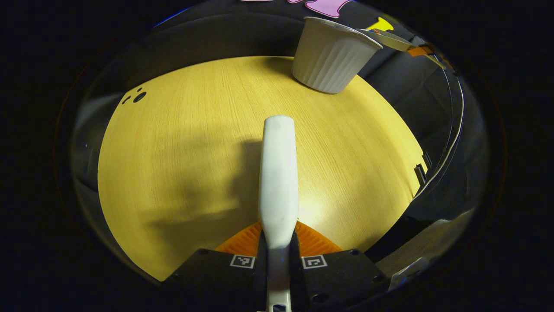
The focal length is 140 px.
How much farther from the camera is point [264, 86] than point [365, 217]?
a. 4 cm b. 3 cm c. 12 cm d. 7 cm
d
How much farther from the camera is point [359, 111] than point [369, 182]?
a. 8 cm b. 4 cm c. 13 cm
a
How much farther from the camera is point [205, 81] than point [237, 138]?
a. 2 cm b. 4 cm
b
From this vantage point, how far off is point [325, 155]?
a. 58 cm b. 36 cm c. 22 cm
c
